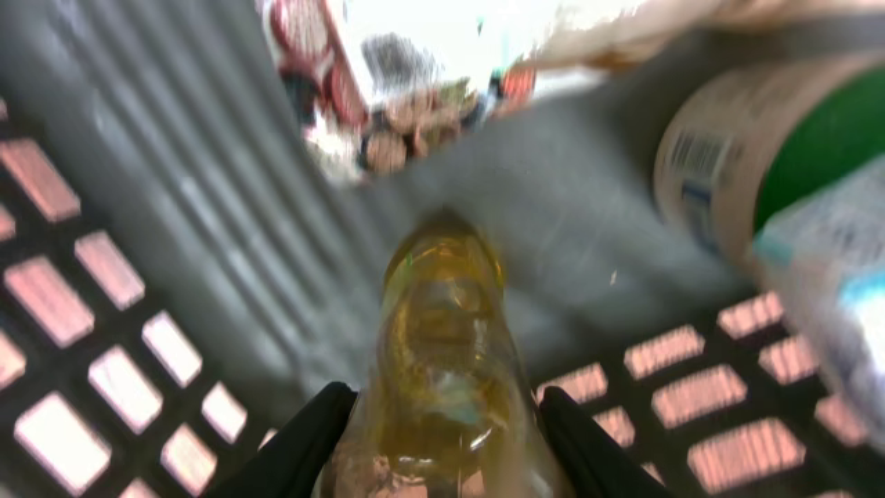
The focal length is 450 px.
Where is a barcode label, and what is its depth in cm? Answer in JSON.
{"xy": [699, 154], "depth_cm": 13.1}
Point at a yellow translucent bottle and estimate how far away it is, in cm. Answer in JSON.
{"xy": [440, 440], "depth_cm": 7.3}
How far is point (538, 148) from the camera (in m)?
0.163
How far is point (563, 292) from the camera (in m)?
0.182
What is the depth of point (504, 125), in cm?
16.1
